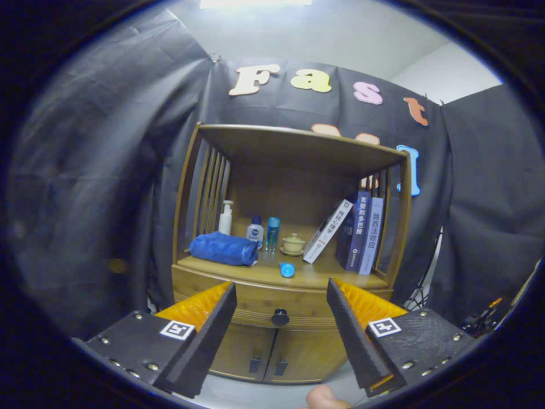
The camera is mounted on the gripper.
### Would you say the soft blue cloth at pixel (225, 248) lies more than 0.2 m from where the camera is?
Yes.

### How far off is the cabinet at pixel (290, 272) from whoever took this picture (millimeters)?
The camera is 394 mm from the cabinet at pixel (290, 272).

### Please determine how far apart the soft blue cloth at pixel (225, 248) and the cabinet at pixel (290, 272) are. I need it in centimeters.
They're about 17.1 cm apart.

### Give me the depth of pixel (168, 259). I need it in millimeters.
Looks like 707 mm.

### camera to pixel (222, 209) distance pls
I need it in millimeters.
Roughly 642 mm from the viewpoint.

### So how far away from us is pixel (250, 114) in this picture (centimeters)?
It's about 83.8 cm away.

